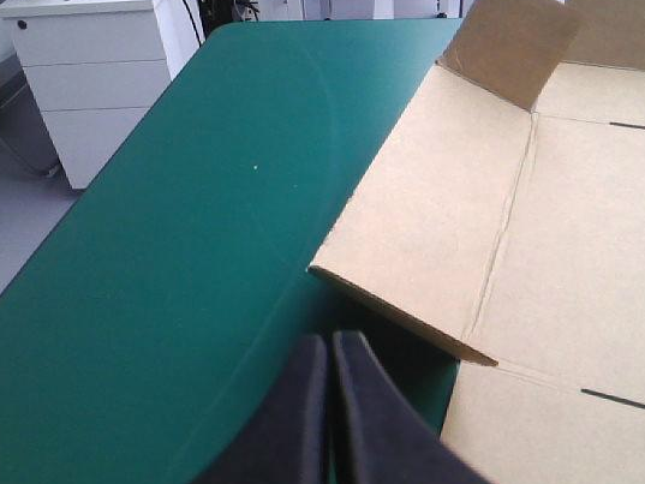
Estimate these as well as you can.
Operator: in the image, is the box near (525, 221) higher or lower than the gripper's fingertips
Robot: Higher
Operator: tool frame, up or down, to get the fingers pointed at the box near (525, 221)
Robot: Down
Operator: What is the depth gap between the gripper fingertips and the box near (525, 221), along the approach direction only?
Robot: Approx. 28 cm
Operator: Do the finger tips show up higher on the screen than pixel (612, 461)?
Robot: Yes
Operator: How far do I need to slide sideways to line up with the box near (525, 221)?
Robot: Right: 14 cm
